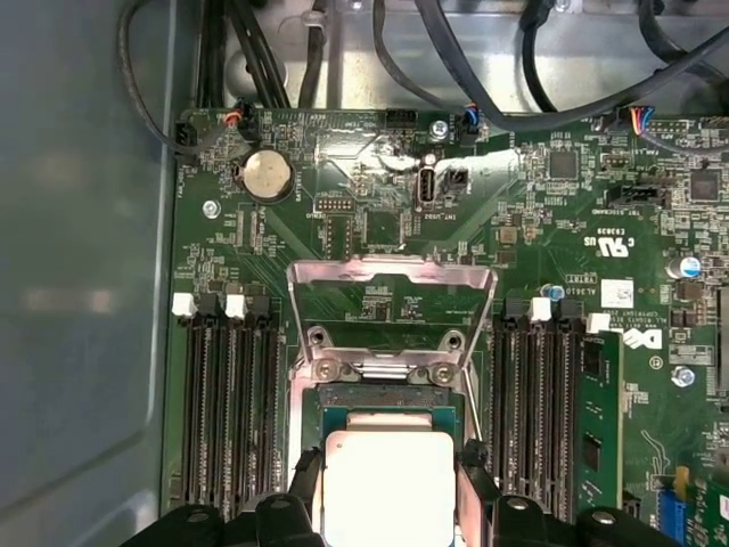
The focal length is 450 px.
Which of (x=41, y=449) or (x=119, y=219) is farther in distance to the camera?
(x=119, y=219)

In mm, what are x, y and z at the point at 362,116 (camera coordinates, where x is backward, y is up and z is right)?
(-191, 69, 0)

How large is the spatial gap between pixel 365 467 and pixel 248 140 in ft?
0.452

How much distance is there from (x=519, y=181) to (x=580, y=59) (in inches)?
2.76

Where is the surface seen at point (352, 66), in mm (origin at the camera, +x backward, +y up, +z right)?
(-207, 98, -5)

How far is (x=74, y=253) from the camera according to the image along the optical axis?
0.439ft

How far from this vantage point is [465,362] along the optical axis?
0.600 feet

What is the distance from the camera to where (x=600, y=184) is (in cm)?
18.7

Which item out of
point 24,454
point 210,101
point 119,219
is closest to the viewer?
point 24,454

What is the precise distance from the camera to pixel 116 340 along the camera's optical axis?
15.7 centimetres

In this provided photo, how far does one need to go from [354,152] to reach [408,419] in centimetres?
11.0

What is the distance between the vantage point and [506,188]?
0.618 feet

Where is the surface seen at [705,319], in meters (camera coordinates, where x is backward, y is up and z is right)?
(-0.183, -0.016, 0.141)

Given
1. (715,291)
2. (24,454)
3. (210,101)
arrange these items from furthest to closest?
1. (210,101)
2. (715,291)
3. (24,454)

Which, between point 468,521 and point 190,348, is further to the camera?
point 190,348

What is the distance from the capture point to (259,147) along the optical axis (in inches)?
7.56

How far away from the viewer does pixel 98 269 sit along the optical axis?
146mm

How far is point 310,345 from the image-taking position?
0.611 feet

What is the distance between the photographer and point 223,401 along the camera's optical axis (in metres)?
0.184

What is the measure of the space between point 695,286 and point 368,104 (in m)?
0.157

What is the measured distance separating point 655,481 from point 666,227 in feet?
0.341

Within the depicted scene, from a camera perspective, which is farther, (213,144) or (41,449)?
(213,144)

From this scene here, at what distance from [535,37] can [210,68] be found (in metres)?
0.151
